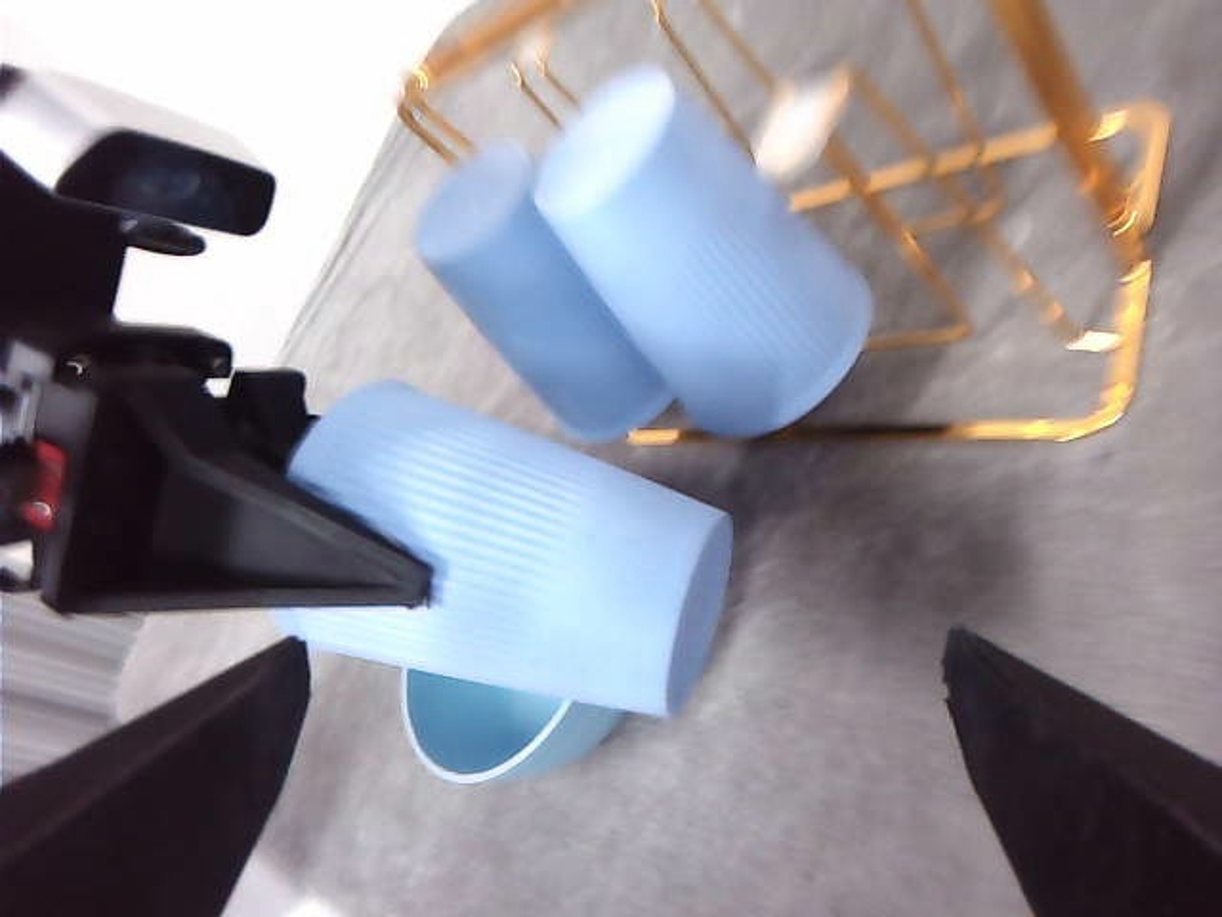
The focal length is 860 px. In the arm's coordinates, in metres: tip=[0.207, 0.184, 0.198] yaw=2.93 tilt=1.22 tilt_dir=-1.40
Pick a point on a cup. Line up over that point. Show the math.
Cup: pixel (518, 553)
Going straight down, the gripper lands at: (1116, 888)
Offset right in the picture ≈ -0.055 m
Offset up in the picture ≈ 0.053 m
Picture right, in the arm's axes = (cos(yaw), sin(yaw)) = (cos(2.93), sin(2.93)) = (-0.978, 0.210)
Picture up, in the arm's axes = (-sin(yaw), cos(yaw)) = (-0.210, -0.978)
Move = offset right × picture right + offset up × picture up = -0.055 × (-0.978, 0.210) + 0.053 × (-0.210, -0.978) = (0.043, -0.063) m
Target = tip + move = (0.207, 0.184) + (0.043, -0.063) = (0.250, 0.121) m
Length of the move = √(0.043² + (-0.063)²) = 0.076 m
Lined up to begin with (within 0.02 m)? 0.076 ≥ 0.02, so no
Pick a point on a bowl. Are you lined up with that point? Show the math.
Bowl: pixel (478, 736)
Going straight down, the gripper lands at: (1116, 888)
Offset right in the picture ≈ -0.218 m
Offset up in the picture ≈ 0.084 m
Picture right, in the arm's axes = (cos(yaw), sin(yaw)) = (cos(2.93), sin(2.93)) = (-0.978, 0.210)
Picture up, in the arm's axes = (-sin(yaw), cos(yaw)) = (-0.210, -0.978)
Move = offset right × picture right + offset up × picture up = -0.218 × (-0.978, 0.210) + 0.084 × (-0.210, -0.978) = (0.196, -0.128) m
Target = tip + move = (0.207, 0.184) + (0.196, -0.128) = (0.403, 0.056) m
Length of the move = √(0.196² + (-0.128)²) = 0.234 m
Lined up (within 0.02 m)? 0.234 ≥ 0.02, so no
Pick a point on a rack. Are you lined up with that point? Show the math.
Rack: pixel (1129, 249)
Going straight down, the gripper lands at: (1116, 888)
Offset right in the picture ≈ 0.073 m
Offset up in the picture ≈ 0.176 m
Picture right, in the arm's axes = (cos(yaw), sin(yaw)) = (cos(2.93), sin(2.93)) = (-0.978, 0.210)
Picture up, in the arm's axes = (-sin(yaw), cos(yaw)) = (-0.210, -0.978)
Move = offset right × picture right + offset up × picture up = 0.073 × (-0.978, 0.210) + 0.176 × (-0.210, -0.978) = (-0.108, -0.157) m
Target = tip + move = (0.207, 0.184) + (-0.108, -0.157) = (0.099, 0.027) m
Length of the move = √((-0.108)² + (-0.157)²) = 0.191 m
Lined up (within 0.02 m)? 0.191 ≥ 0.02, so no
